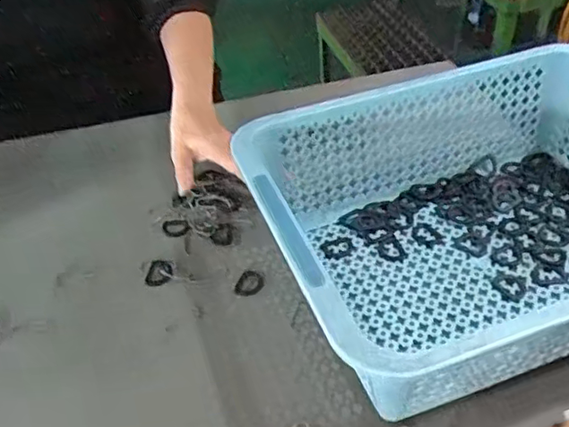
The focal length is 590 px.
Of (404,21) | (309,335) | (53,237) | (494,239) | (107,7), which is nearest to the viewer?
(309,335)

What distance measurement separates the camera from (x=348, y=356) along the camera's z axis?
35.2 cm

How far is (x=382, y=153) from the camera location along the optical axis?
1.985 ft

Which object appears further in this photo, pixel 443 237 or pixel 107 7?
pixel 107 7

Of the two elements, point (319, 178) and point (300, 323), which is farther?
point (319, 178)

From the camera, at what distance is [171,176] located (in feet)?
2.126

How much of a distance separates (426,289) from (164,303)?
23.6 centimetres

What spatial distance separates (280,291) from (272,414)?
0.399 ft

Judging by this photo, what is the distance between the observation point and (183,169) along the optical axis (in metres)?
0.647

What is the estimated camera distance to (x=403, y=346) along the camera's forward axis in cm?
49.0

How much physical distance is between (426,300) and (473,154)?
0.199 m

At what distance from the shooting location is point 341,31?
69.44 inches

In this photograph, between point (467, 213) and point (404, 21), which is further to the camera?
point (404, 21)

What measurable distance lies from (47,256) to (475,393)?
0.434 metres

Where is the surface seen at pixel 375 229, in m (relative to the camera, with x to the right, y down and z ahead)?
(0.091, 0.016, 0.592)

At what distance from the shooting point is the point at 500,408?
17.16 inches

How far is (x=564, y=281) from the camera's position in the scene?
53.2 centimetres

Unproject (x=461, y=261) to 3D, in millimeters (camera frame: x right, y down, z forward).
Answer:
(165, 45, 556)

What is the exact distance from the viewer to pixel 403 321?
1.668 feet

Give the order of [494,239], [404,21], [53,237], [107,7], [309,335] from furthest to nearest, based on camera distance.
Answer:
[404,21] > [107,7] > [53,237] > [494,239] > [309,335]

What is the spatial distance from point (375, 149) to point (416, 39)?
5.078 feet

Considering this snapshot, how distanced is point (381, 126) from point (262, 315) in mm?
222

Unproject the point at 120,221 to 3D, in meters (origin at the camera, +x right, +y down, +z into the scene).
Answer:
(-0.178, 0.008, 0.634)
